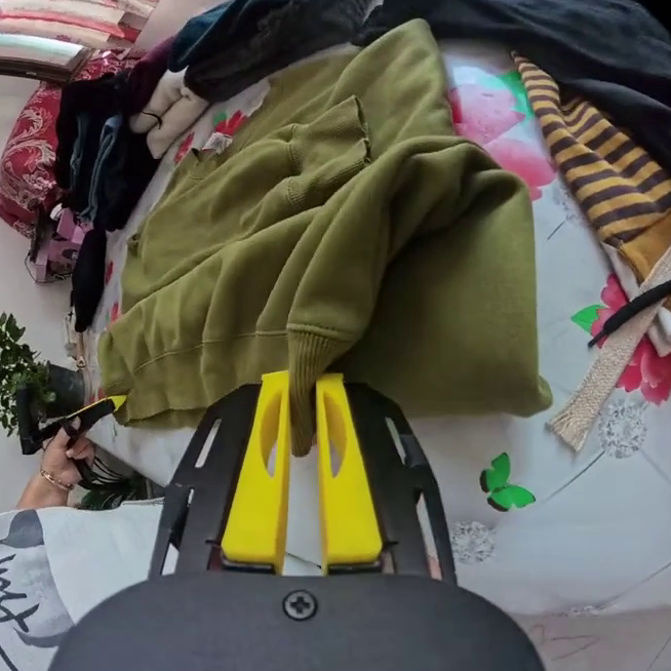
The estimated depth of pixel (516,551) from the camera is 12.0 centimeters.
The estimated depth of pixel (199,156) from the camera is 39.0 centimeters.
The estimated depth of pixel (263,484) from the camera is 6.7 centimeters.
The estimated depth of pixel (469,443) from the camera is 15.3 centimeters.
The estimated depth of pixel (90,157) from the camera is 44.6 centimeters.
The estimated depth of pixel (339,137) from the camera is 21.4 centimeters.
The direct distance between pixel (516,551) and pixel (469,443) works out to 7.4 centimeters.
